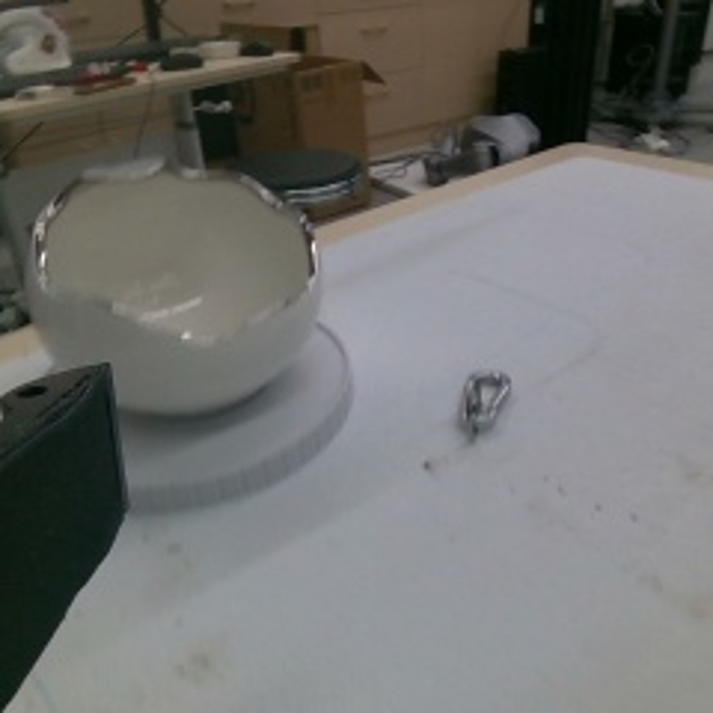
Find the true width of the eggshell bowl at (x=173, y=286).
122 millimeters.
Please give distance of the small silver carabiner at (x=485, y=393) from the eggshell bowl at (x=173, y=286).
178 millimeters.
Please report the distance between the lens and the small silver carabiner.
339 millimeters.
